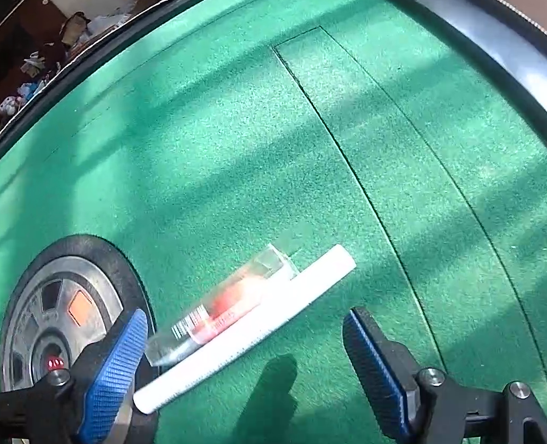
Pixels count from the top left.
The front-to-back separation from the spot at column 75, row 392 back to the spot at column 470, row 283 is 0.076 metres.
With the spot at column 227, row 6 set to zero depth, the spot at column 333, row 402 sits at -0.192 metres.
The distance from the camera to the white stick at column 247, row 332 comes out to 0.153 metres.
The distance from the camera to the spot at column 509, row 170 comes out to 0.150 metres.
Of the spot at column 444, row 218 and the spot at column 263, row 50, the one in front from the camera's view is the spot at column 444, row 218.
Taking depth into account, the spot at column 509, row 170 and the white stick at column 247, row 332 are 0.170 metres apart.
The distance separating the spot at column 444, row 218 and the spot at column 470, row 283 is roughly 0.037 metres.
